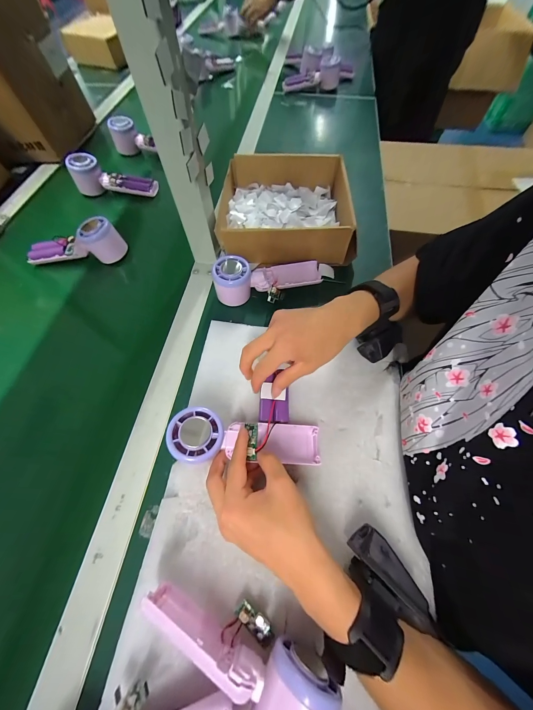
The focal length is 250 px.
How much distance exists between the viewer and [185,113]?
0.897 ft

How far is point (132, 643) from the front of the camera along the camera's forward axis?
0.225 m

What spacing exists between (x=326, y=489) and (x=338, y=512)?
23mm

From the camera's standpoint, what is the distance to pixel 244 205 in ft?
1.513

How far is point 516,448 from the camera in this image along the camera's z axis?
169mm

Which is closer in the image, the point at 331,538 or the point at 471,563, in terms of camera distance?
the point at 471,563

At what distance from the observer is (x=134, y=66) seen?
237 millimetres

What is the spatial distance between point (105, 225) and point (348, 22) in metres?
1.140

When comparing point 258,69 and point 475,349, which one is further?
point 258,69

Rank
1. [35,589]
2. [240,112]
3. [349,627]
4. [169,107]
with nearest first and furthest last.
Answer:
[349,627], [169,107], [35,589], [240,112]

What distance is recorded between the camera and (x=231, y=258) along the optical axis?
376mm

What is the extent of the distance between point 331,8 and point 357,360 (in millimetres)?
1271

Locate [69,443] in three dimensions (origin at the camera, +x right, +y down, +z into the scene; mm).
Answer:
(-397, 179, 512)

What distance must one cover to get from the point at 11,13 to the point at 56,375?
2.166ft

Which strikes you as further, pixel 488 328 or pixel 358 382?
pixel 358 382

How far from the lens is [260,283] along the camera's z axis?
1.261 ft

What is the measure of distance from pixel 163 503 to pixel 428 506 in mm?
268

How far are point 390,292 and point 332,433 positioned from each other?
186mm

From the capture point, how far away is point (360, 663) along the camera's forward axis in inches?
7.12

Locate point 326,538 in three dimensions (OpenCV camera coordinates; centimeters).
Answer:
(6.0, 18.5, 25.5)

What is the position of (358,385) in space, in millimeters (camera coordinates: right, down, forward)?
(122, 40, 335)

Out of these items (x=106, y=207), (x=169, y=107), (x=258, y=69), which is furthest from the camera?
(x=258, y=69)

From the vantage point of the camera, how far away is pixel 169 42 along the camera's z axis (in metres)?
0.232
